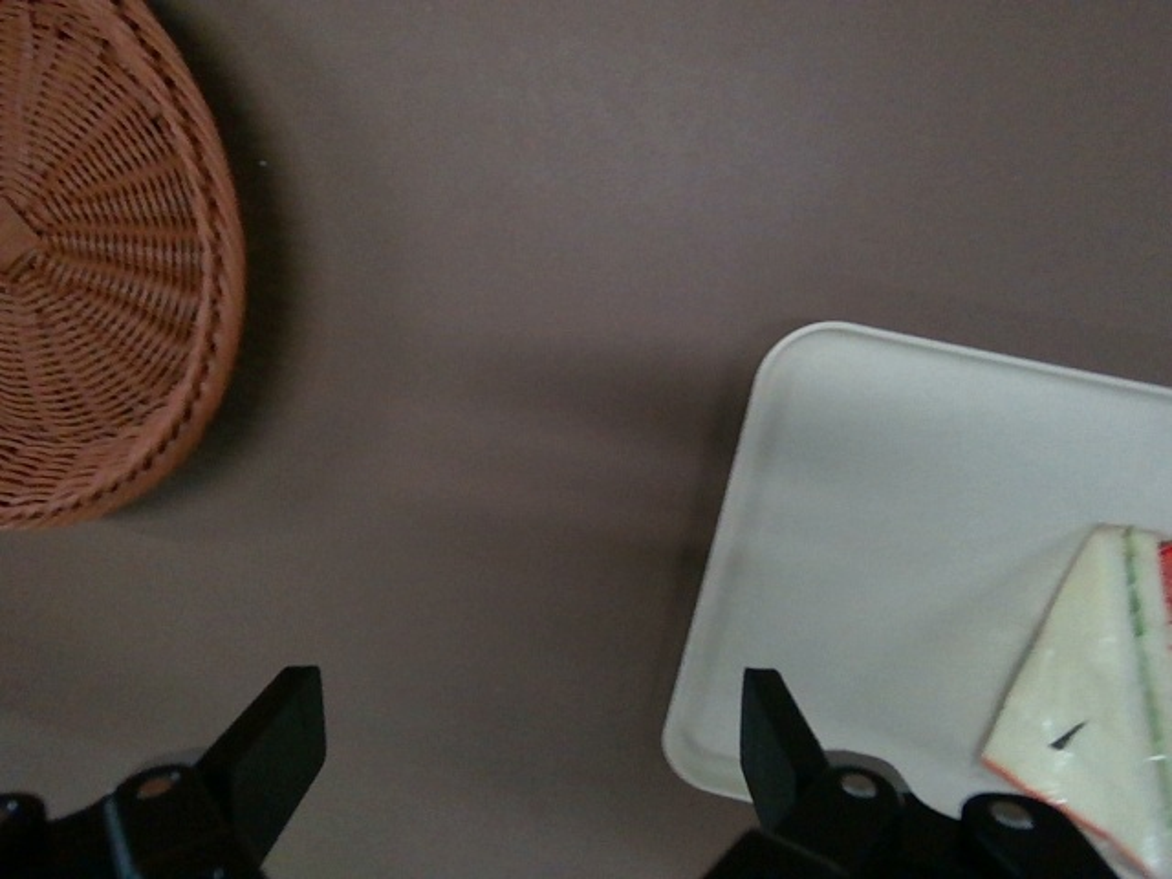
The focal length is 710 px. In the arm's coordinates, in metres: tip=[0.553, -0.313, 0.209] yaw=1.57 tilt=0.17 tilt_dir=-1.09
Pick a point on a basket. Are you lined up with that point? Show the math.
Basket: pixel (119, 218)
Going straight down, the gripper lands at: (623, 455)
Offset right in the image: about -0.248 m
Offset up in the image: about 0.120 m
Image right, in the arm's axes = (cos(yaw), sin(yaw)) = (cos(1.57), sin(1.57)) = (0.001, 1.000)
Image up, in the arm's axes = (-sin(yaw), cos(yaw)) = (-1.000, 0.001)
Move = offset right * image right + offset up * image up = -0.248 * (0.001, 1.000) + 0.120 * (-1.000, 0.001) = (-0.120, -0.248) m
Target = tip + move = (0.553, -0.313) + (-0.120, -0.248) = (0.433, -0.561) m
Length of the move = sqrt((-0.120)^2 + (-0.248)^2) = 0.276 m
Lined up (within 0.02 m)? 0.276 >= 0.02, so no
